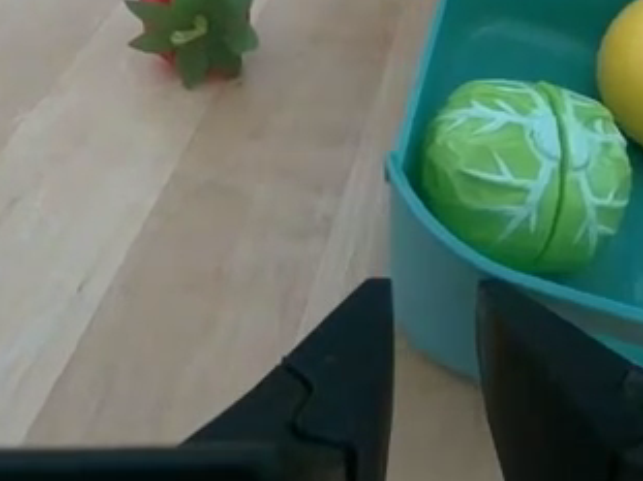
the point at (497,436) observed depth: 3.8 in.
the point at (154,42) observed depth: 7.8 in.
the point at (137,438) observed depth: 5.8 in.
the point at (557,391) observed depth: 2.8 in.
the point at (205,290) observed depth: 6.7 in.
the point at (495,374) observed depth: 3.7 in.
